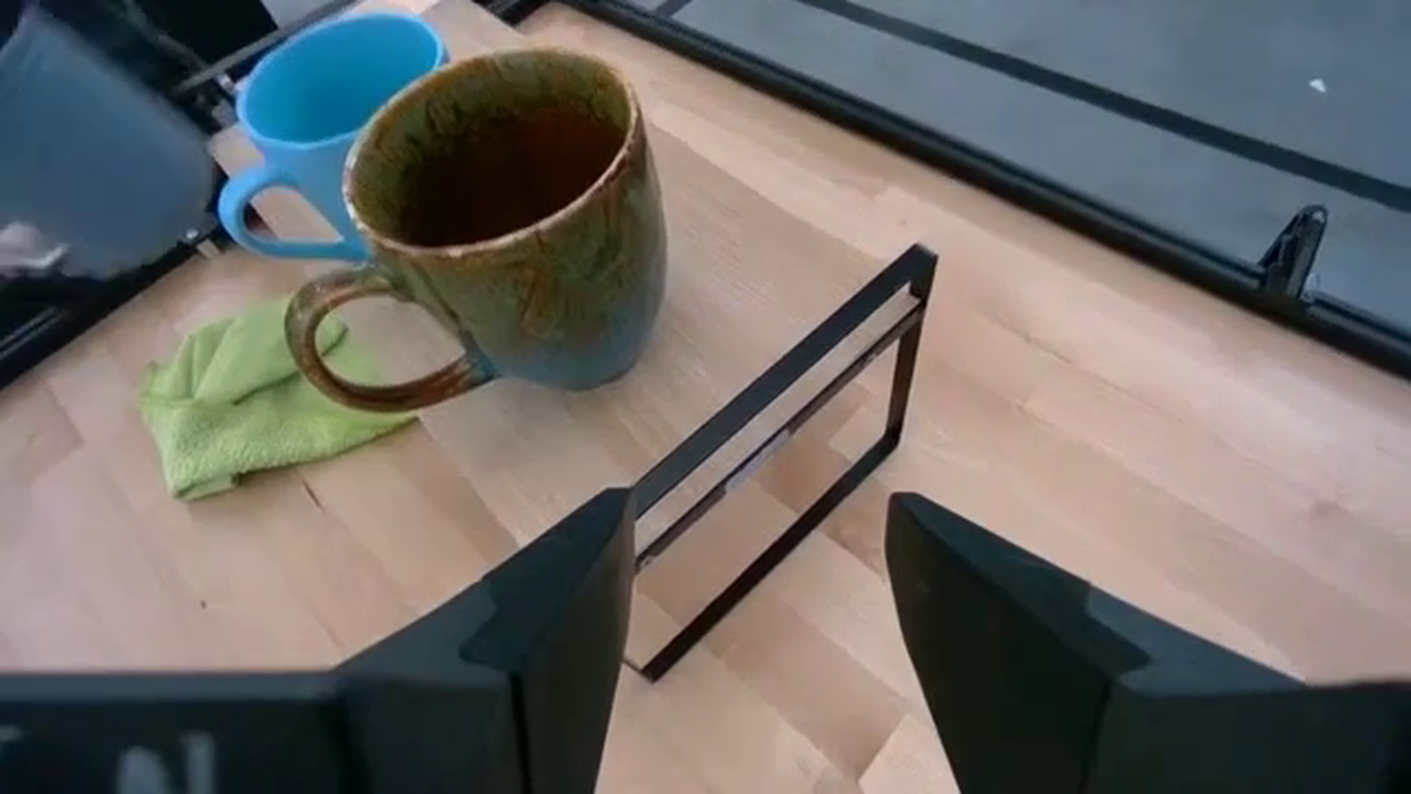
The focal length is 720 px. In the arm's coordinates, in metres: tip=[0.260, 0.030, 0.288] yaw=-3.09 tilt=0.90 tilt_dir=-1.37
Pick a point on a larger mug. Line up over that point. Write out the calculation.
Larger mug: pixel (501, 195)
Going straight down, the gripper lands at: (834, 727)
Error right in the image ≈ -0.108 m
Error up in the image ≈ 0.172 m
Image right, in the arm's axes = (cos(yaw), sin(yaw)) = (cos(-3.09), sin(-3.09)) = (-0.999, -0.052)
Image up, in the arm's axes = (-sin(yaw), cos(yaw)) = (0.052, -0.999)
Move = error right × image right + error up × image up = -0.108 × (-0.999, -0.052) + 0.172 × (0.052, -0.999) = (0.117, -0.166) m
Target = tip + move = (0.260, 0.030) + (0.117, -0.166) = (0.377, -0.136) m
Distance to move = √(0.117² + (-0.166)²) = 0.203 m
Already lined up (within 0.02 m)? 0.203 ≥ 0.02, so no
